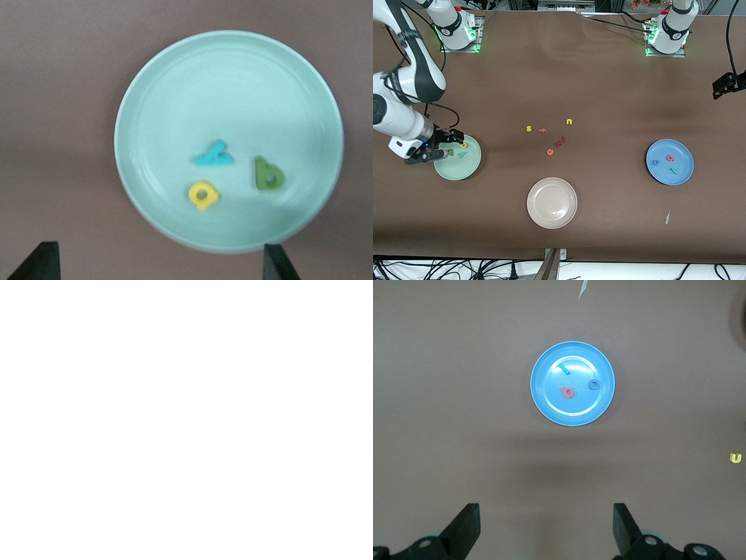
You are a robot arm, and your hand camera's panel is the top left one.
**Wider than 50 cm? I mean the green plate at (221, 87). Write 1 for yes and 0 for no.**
0

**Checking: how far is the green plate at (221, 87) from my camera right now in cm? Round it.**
32 cm.

